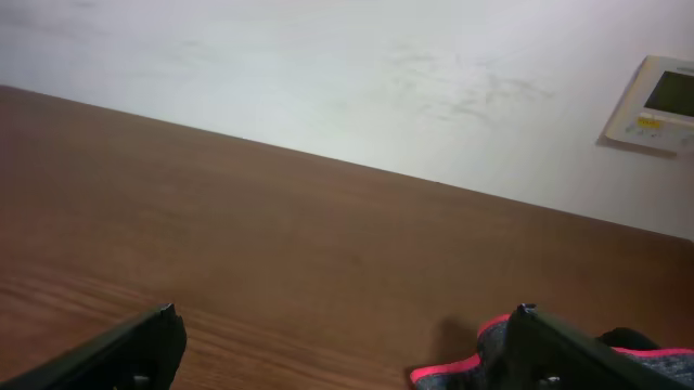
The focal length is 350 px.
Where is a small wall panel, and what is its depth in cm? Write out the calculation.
Location: (656, 103)
Edges: (644, 151), (660, 57)
Apparent size = sqrt((660 - 644)**2 + (151 - 57)**2) = 95 px
Actual size ~ 14.2 cm
Distance = focal length * actual size / apparent size = 350 * 14.2 / 95 = 52.3 cm
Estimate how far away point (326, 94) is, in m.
0.58
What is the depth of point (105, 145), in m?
0.53
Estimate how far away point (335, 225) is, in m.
0.45
